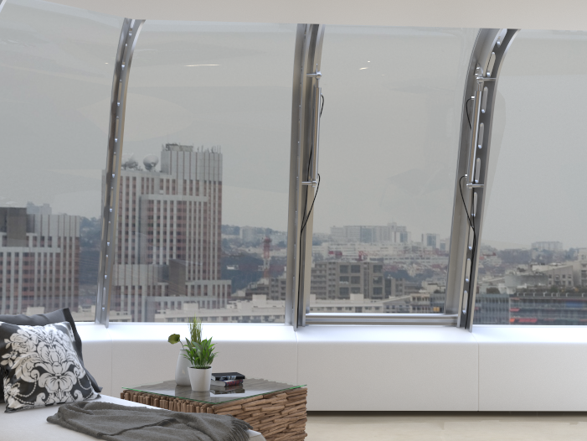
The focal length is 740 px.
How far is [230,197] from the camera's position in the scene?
21.1 ft

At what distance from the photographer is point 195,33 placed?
5.92 metres

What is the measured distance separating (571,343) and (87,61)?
184 inches

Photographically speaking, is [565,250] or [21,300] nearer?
[21,300]

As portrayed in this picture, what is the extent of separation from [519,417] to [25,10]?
16.8 ft

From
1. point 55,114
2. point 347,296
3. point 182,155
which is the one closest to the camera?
point 55,114

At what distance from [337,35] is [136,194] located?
215 centimetres

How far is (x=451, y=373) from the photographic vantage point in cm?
631

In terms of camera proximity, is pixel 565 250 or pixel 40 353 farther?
pixel 565 250

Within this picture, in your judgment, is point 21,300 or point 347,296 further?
point 347,296

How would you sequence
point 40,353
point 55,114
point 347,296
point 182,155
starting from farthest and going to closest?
point 347,296 > point 182,155 > point 55,114 > point 40,353

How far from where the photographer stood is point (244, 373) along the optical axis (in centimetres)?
616

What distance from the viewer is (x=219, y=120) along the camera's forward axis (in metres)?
6.28

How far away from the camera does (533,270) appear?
681 centimetres

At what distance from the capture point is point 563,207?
6699mm

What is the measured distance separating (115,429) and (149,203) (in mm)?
3168

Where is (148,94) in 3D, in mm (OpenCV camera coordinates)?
(-1210, -1051, 6178)

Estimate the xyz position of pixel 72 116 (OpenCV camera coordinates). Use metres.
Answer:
(-1.80, -0.84, 5.98)

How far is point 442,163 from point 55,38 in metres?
3.35

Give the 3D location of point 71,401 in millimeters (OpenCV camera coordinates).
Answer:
(-1274, 1036, 4194)

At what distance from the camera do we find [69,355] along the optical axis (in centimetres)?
433

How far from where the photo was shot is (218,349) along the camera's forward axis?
20.2 feet

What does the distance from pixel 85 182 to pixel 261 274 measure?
5.65 feet
